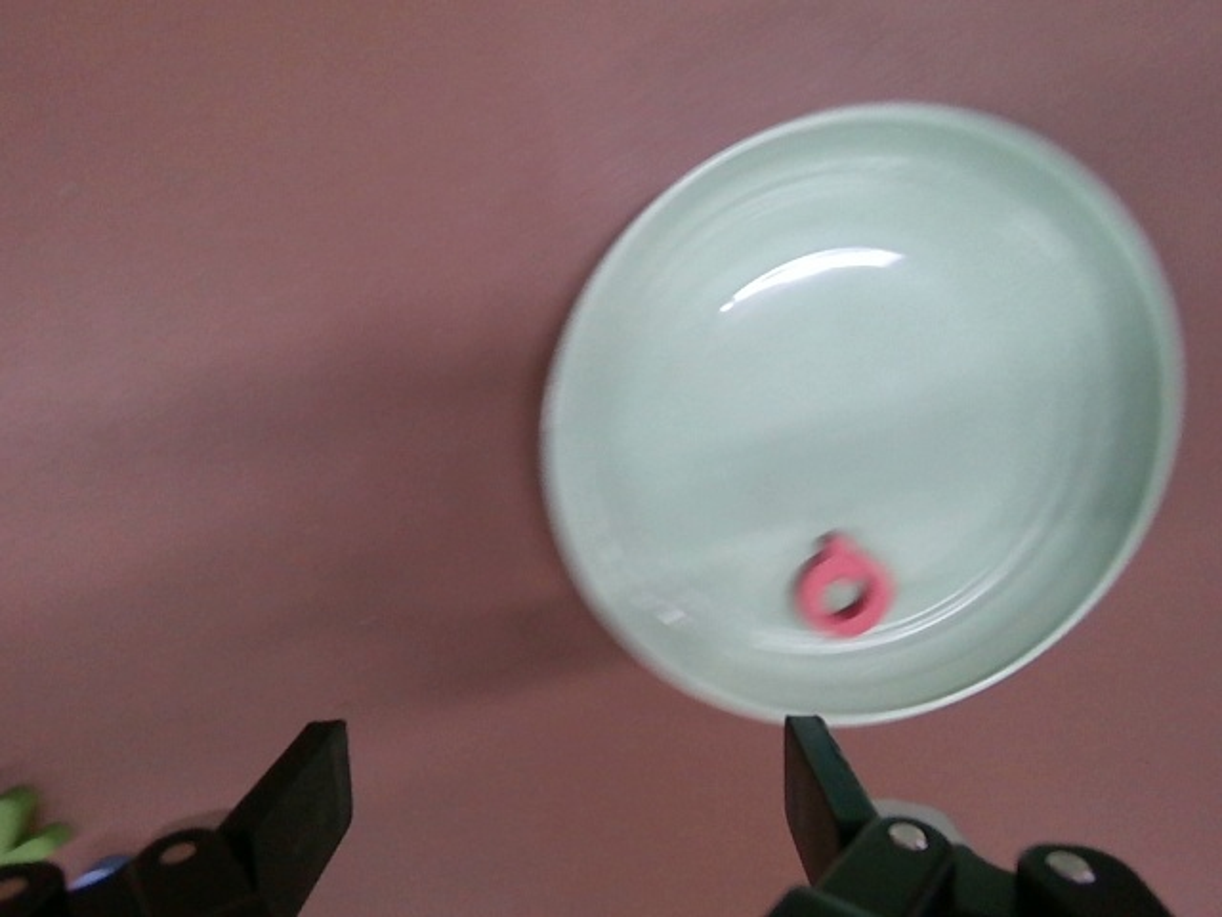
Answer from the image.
How far does the camera sit from the pinkish-red letter located at (x=841, y=587)? 26.5 cm
Now find how far the mint plate located at (x=631, y=383) is from the pinkish-red letter located at (x=841, y=587). 10.6 cm
The mint plate located at (x=631, y=383) less wide than 50 cm? Yes
How far into the scene is the mint plate located at (x=631, y=383), counting from the camera? 24.6 cm
